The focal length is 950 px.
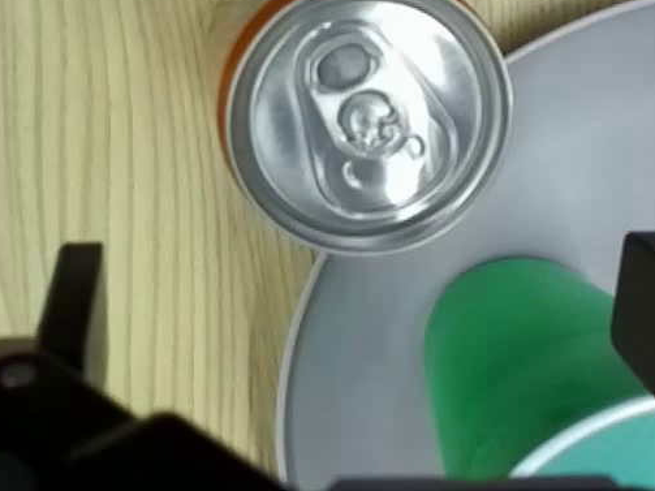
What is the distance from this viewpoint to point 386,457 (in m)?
0.32

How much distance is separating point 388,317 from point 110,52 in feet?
0.39

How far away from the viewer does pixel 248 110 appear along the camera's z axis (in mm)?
178

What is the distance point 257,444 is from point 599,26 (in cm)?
16.7

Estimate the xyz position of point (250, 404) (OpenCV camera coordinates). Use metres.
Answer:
(-0.026, 0.051, 0.314)

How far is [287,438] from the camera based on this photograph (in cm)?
30.3

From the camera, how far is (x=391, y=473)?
0.33 metres

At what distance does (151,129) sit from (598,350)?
136 millimetres

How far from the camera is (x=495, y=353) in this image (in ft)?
0.82

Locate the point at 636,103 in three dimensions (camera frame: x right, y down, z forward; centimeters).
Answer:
(8.9, -4.2, 29.3)

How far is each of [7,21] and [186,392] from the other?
0.13 m

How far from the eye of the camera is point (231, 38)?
20.0cm

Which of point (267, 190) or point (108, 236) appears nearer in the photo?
point (267, 190)

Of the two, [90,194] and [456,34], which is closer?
[456,34]

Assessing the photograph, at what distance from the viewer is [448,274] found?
0.995ft

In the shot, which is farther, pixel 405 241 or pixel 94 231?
pixel 94 231

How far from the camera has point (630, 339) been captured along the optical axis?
0.17 m

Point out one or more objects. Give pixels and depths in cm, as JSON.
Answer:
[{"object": "orange can", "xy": [370, 113], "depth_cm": 18.0}]
